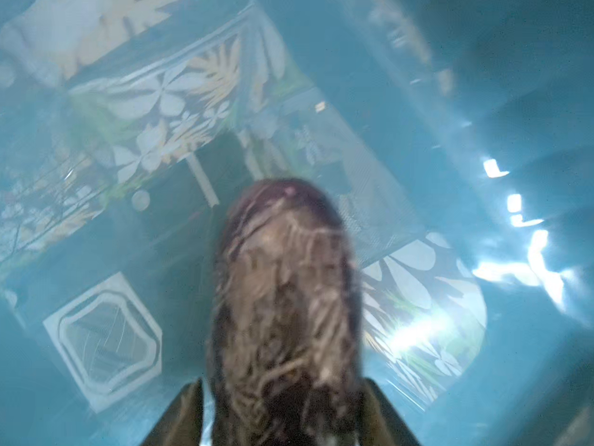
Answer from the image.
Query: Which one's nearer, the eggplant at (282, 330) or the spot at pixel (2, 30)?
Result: The eggplant at (282, 330)
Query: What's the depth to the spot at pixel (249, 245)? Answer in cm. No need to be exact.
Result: 8 cm
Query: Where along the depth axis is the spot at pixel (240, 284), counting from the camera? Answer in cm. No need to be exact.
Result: 8 cm
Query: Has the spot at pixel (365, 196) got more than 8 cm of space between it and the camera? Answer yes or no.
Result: Yes
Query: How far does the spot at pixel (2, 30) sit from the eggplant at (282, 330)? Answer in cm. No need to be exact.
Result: 13 cm
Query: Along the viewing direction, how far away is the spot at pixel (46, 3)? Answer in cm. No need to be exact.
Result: 10 cm
